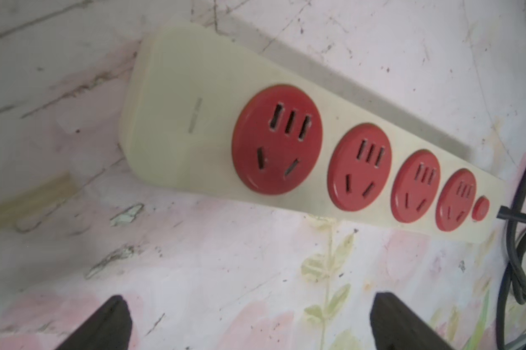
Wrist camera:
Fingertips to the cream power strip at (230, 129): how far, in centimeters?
5.7 cm
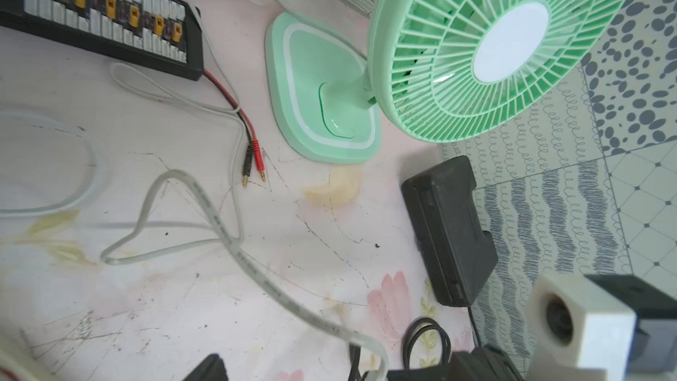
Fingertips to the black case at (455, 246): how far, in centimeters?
42.8 cm
